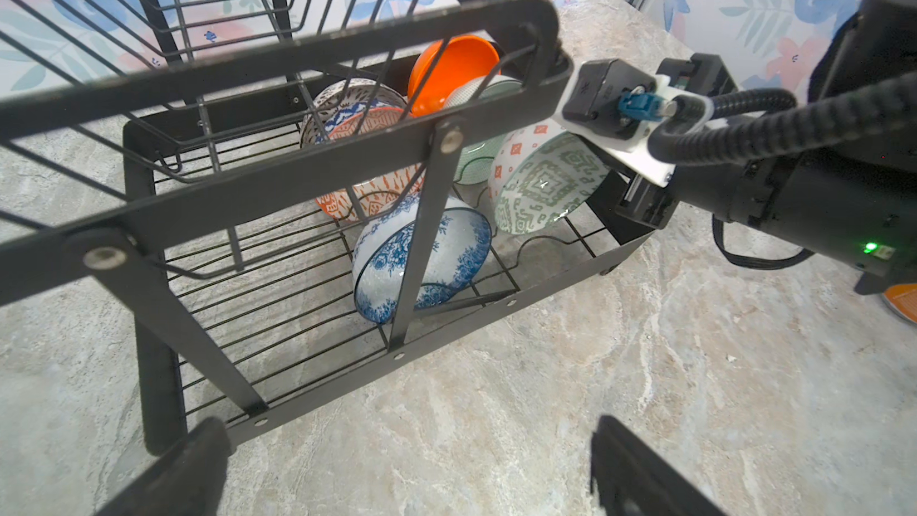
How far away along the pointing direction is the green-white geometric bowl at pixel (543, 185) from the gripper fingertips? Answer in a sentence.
The gripper's remaining advance to be level with the green-white geometric bowl at pixel (543, 185) is 0.286m.

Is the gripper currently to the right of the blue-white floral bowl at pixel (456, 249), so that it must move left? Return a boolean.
False

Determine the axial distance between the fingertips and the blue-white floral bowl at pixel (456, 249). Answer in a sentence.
Projected onto the approach axis, the distance from the fingertips to the blue-white floral bowl at pixel (456, 249) comes to 0.222m.

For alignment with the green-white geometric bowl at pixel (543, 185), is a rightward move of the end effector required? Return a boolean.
True

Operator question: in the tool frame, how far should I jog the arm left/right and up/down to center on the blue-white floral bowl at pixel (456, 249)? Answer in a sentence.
The sideways and vertical offset from the gripper's axis to the blue-white floral bowl at pixel (456, 249) is 0.045m right and 0.081m down.

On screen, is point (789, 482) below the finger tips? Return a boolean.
True.

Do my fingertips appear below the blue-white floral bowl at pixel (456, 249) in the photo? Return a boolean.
True.

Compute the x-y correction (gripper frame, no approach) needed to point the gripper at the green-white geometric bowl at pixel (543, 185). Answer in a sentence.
The in-plane displacement from the gripper axis to the green-white geometric bowl at pixel (543, 185) amounts to 0.137m right and 0.050m down.

